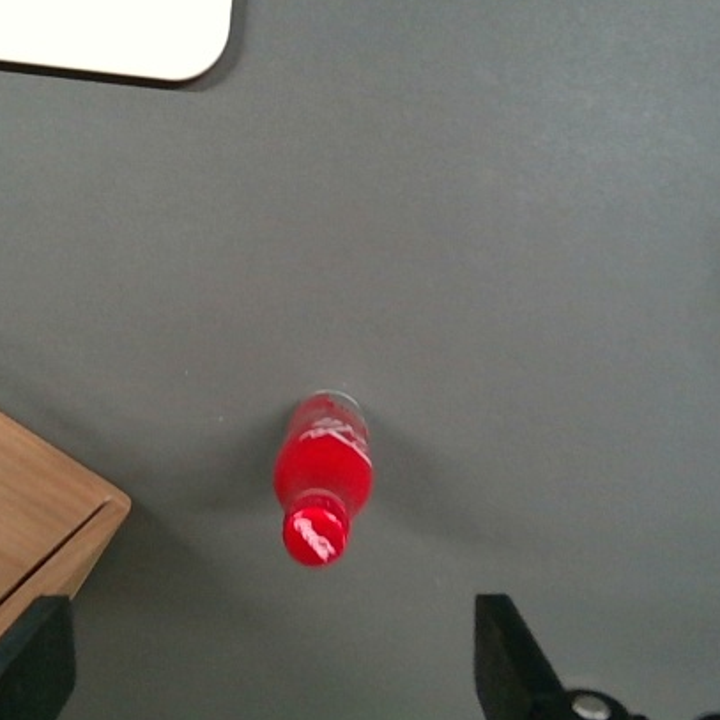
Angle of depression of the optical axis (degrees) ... 81
